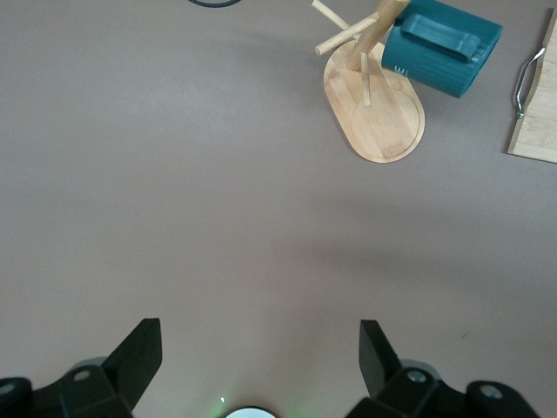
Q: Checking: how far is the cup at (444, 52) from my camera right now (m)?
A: Approx. 0.340 m
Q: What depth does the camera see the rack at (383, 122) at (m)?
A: Approx. 0.589 m
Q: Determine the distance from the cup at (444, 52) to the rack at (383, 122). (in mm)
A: Approx. 250 mm
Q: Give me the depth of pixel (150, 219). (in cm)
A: Approx. 64.8 cm
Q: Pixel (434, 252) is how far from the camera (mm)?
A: Approx. 640 mm
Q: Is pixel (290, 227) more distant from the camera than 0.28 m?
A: Yes
